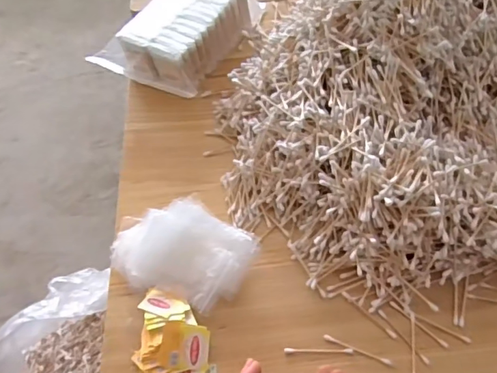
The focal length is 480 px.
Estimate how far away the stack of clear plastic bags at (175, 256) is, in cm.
53.8
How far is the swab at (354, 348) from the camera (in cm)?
48.3
